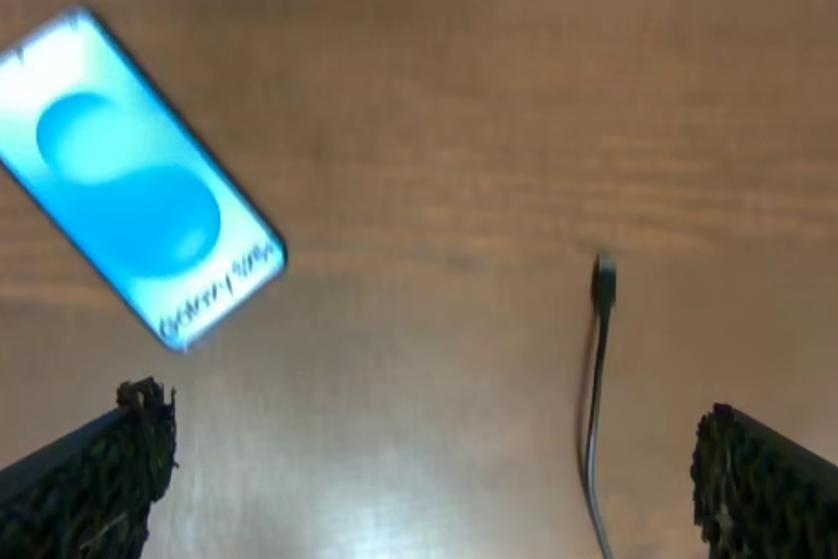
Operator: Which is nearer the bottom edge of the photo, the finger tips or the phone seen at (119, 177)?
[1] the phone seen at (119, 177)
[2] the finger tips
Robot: [2] the finger tips
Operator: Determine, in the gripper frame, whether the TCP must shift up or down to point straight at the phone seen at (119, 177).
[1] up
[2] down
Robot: [2] down
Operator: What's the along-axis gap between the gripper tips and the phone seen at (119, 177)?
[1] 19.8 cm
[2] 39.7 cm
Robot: [1] 19.8 cm
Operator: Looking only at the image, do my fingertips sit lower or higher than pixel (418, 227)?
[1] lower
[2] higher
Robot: [1] lower
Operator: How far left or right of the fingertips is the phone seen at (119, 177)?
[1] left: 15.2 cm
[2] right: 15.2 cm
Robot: [1] left: 15.2 cm
